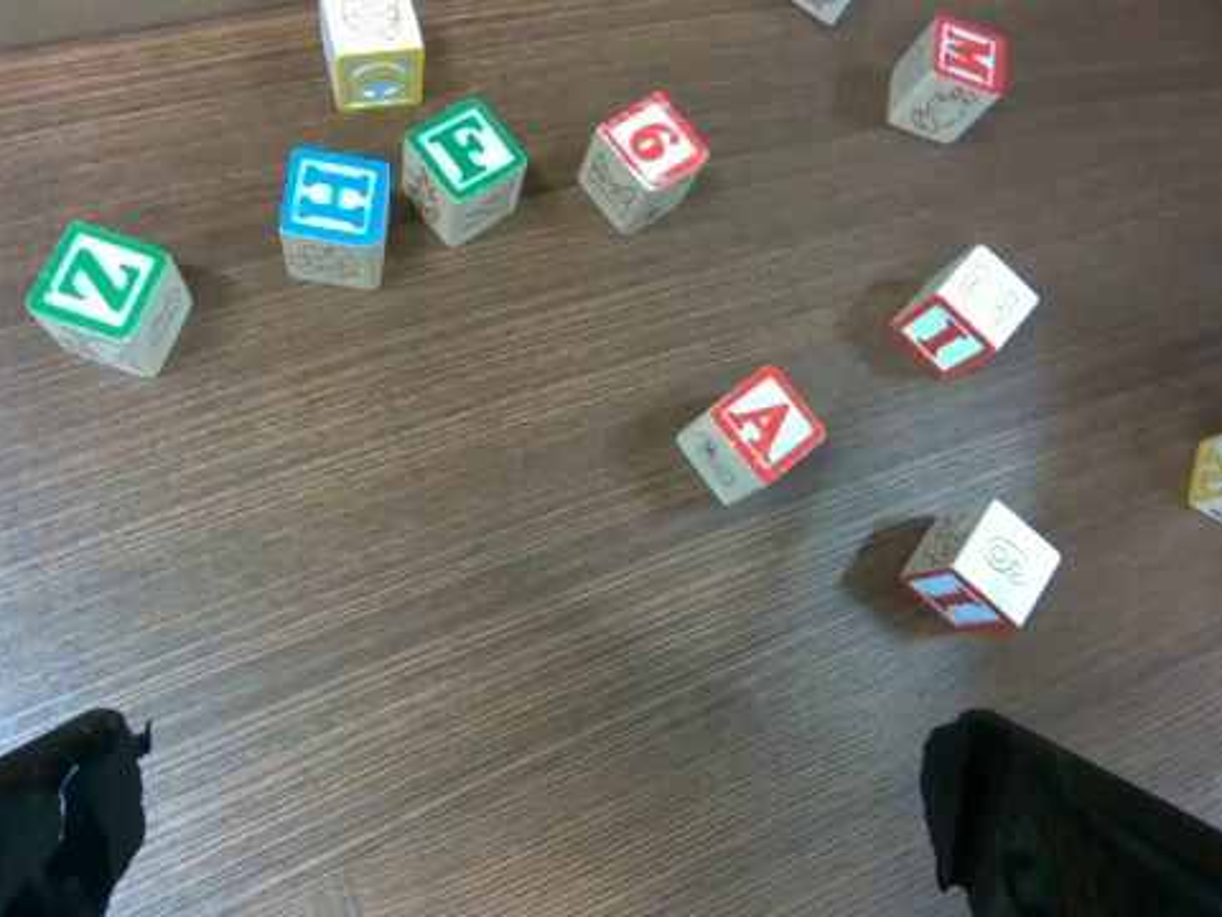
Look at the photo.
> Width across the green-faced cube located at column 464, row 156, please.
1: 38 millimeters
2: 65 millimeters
1
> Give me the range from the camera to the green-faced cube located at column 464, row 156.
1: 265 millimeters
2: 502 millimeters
1
